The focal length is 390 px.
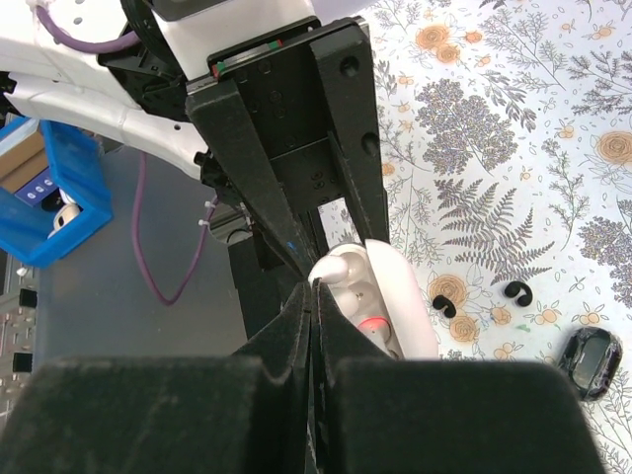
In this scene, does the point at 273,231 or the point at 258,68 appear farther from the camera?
the point at 273,231

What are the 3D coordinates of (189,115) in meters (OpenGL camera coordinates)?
(-0.048, 0.048, -0.146)

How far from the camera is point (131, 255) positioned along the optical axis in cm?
60.8

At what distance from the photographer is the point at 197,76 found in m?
0.163

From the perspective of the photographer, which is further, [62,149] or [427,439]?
[62,149]

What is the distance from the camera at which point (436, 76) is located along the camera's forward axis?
51.8 centimetres

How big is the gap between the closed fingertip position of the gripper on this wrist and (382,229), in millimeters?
47

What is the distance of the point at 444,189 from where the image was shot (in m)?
0.462

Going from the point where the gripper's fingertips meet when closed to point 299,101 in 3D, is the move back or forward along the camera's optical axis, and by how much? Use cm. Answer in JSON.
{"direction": "forward", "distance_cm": 2.1}

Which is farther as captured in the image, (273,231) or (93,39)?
(93,39)

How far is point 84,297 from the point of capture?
24.23 inches

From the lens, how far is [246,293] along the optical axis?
511mm

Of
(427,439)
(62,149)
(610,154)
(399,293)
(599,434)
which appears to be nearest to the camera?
(427,439)

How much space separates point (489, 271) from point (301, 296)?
13.59 inches

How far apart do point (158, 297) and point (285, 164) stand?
0.434 m

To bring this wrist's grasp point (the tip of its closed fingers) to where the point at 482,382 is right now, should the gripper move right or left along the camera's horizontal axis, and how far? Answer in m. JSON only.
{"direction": "right", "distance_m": 0.016}

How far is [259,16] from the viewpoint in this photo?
150mm

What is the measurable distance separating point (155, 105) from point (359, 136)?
18.6 cm

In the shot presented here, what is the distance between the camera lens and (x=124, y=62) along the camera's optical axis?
0.857 feet

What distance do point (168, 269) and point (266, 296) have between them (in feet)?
0.568

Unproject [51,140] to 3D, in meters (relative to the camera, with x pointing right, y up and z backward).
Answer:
(-0.419, 0.159, -0.607)

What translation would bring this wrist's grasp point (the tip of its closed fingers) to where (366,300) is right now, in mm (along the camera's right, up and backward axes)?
(23, -6, -14)

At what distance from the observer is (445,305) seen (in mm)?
407

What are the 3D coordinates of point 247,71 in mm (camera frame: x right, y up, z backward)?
(-27, 67, -152)

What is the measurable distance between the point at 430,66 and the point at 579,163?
230 mm

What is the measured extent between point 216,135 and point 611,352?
37.3 cm

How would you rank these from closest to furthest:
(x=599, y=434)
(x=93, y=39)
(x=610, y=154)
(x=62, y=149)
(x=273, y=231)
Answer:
(x=273, y=231)
(x=93, y=39)
(x=599, y=434)
(x=610, y=154)
(x=62, y=149)
